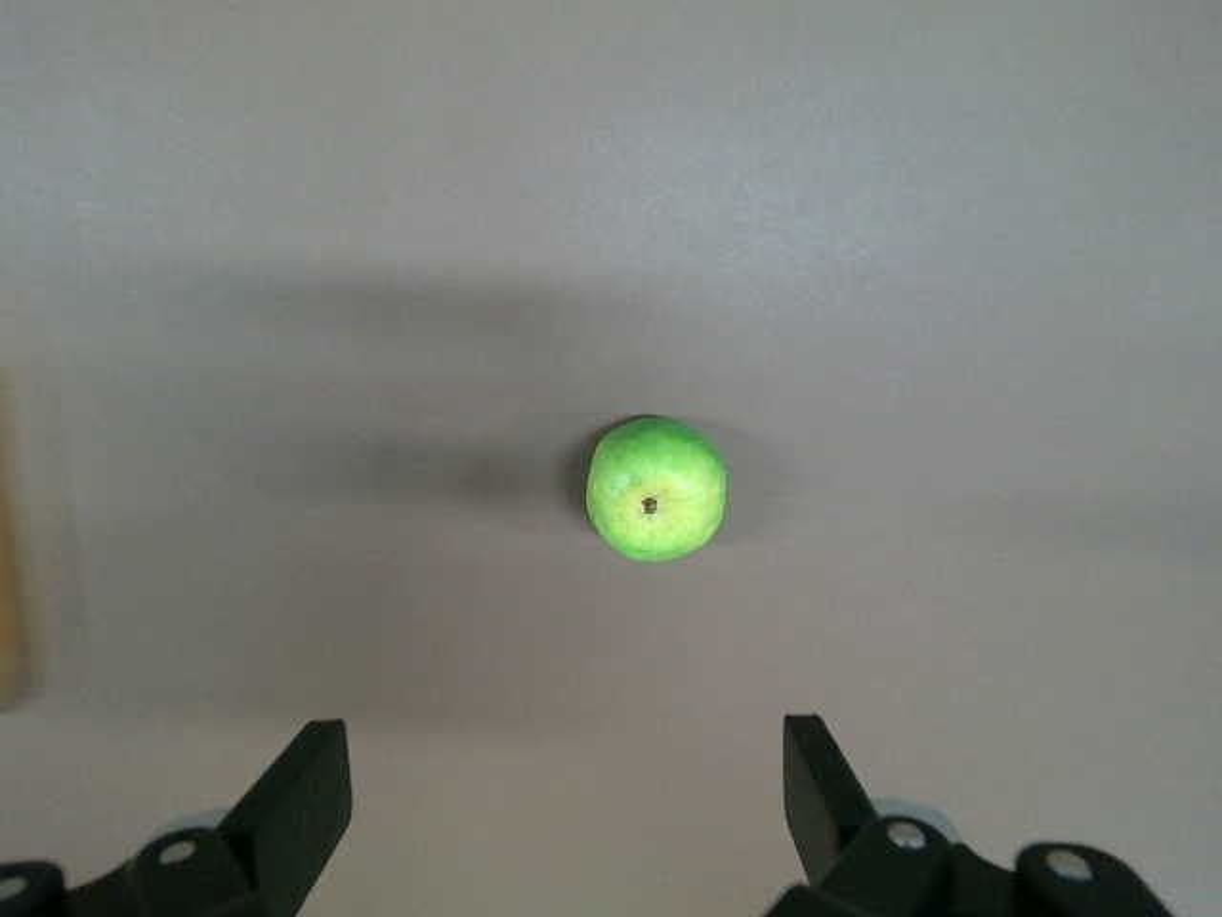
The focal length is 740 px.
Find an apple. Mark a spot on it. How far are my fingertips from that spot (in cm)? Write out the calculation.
Where the fingertips would meet: pixel (566, 730), depth ~ 16.4 cm
Apple: pixel (655, 490), depth ~ 38.2 cm
Ahead = object depth - fingertip depth = 38.2 - 16.4 = 21.8 cm
Right of the fingertips ~ 3.2 cm
Down from the fingertips ~ -4.5 cm
Straight-line distance = sqrt(ahead**2 + right**2 + down**2) = sqrt(21.8**2 + 3.2**2 + (-4.5)**2) = 22.5 cm
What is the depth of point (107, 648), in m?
0.486
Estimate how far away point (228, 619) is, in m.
0.478
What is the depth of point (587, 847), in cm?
52.5
